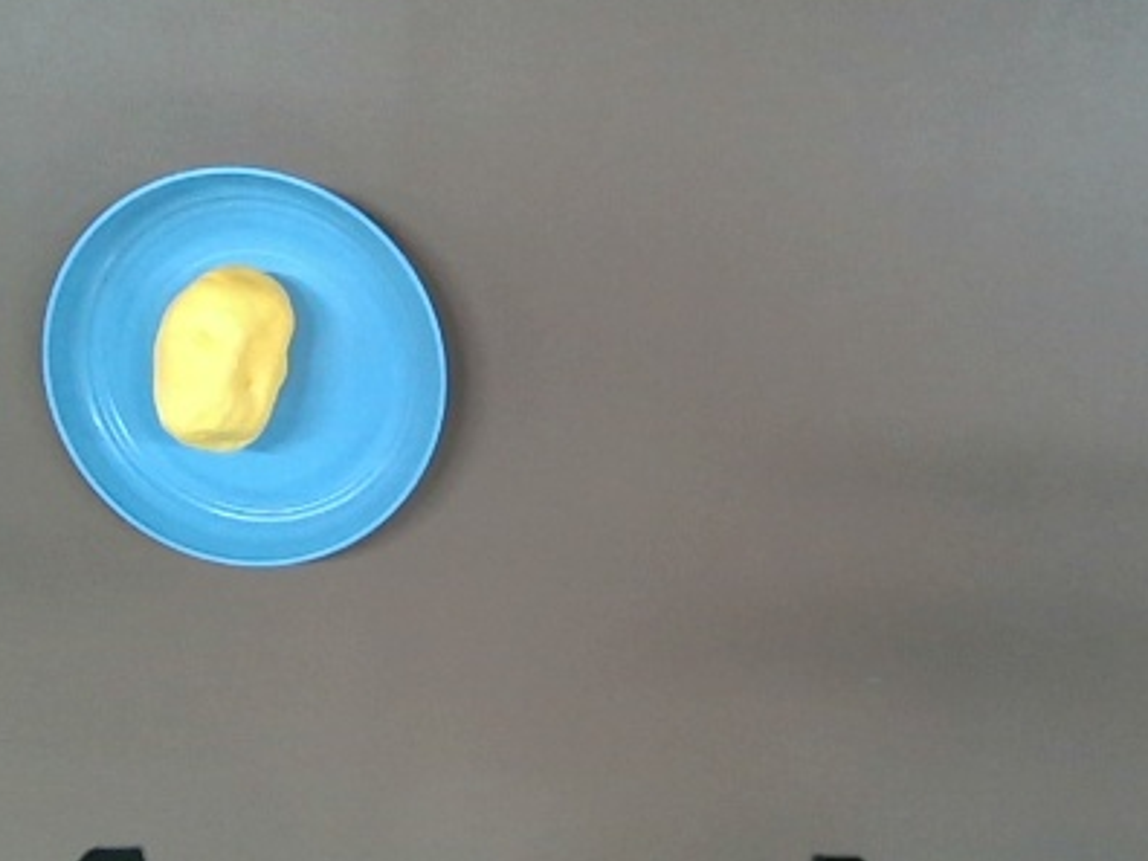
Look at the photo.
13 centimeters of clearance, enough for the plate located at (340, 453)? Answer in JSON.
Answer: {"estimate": false}
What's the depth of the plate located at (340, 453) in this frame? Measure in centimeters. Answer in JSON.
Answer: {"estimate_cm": 57.8}
